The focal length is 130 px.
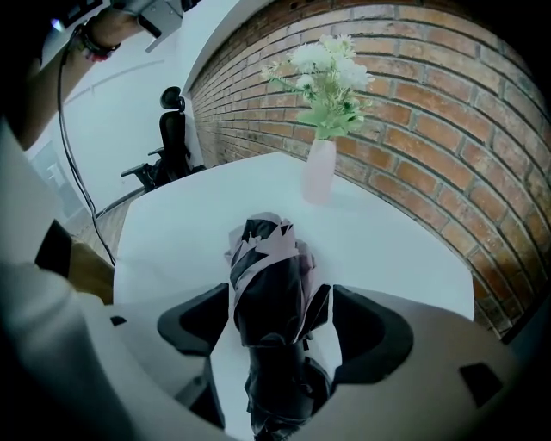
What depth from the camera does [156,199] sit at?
279 mm

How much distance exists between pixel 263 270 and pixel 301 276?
0.043m

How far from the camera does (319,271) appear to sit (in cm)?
16.4

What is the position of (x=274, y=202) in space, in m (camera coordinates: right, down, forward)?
(-0.005, -0.035, 0.267)

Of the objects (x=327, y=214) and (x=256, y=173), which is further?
(x=256, y=173)

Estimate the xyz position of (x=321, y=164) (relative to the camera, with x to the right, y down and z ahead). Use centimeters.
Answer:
(7.7, -9.4, 20.6)

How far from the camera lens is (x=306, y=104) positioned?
13.08 inches

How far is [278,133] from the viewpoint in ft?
1.586

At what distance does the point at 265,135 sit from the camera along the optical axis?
55.2 cm

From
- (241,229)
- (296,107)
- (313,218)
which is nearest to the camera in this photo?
(241,229)

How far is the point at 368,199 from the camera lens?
28.8cm

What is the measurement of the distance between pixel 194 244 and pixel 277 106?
55.8cm

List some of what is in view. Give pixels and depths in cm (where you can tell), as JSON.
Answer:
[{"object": "folded umbrella", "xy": [267, 289], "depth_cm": 8.9}, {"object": "white table", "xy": [171, 225], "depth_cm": 21.6}, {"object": "brick wall", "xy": [414, 129]}, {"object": "black office chair", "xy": [171, 142], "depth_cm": 69.3}]

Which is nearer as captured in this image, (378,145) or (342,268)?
(342,268)

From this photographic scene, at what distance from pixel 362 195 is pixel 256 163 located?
1.144 ft

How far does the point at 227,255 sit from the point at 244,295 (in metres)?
0.065

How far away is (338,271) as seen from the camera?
0.535 feet

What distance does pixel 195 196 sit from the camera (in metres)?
0.282
